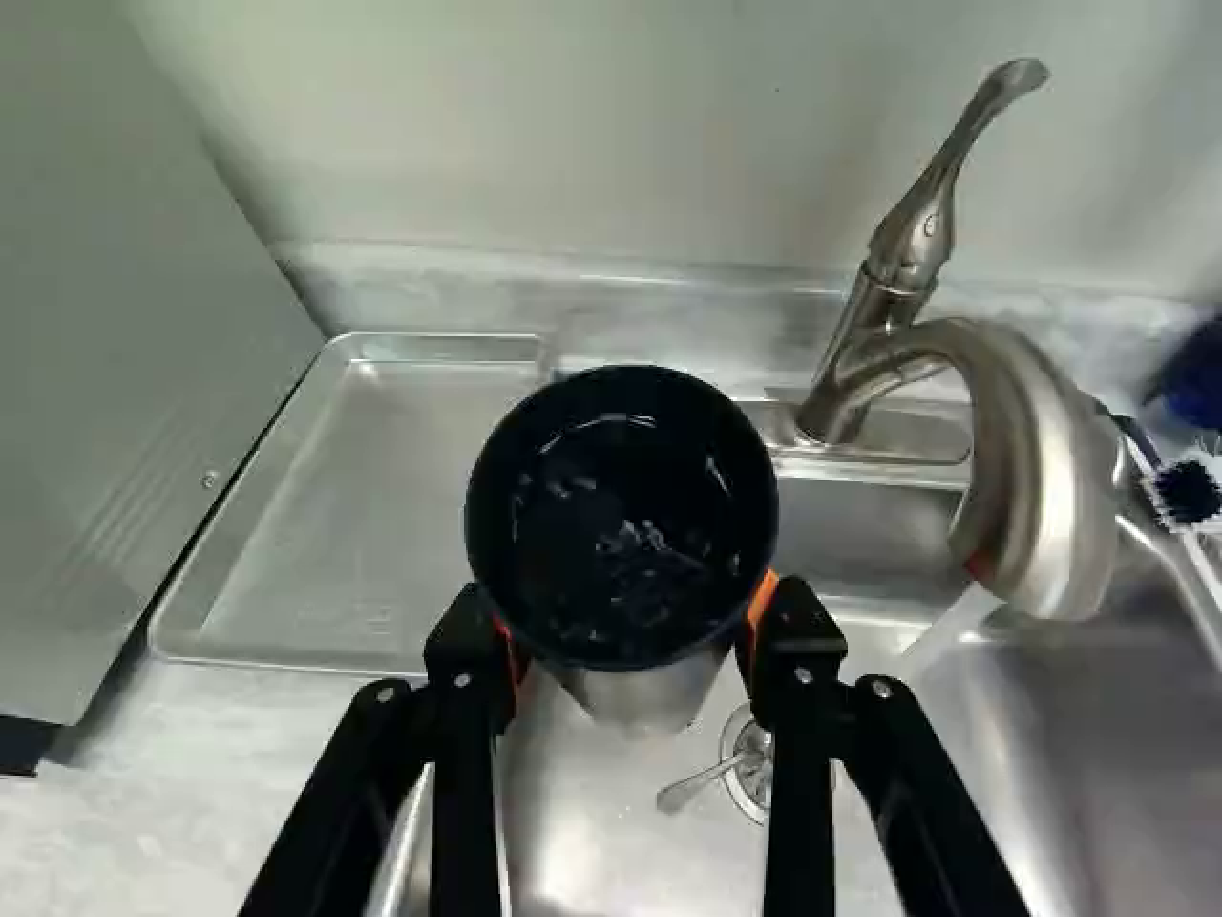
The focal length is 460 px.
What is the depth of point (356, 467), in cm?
40.2
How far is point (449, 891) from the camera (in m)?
0.079
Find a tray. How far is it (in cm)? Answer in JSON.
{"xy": [329, 562], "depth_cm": 34.8}
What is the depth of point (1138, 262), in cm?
37.5
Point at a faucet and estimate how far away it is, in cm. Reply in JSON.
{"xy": [1033, 526], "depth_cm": 15.7}
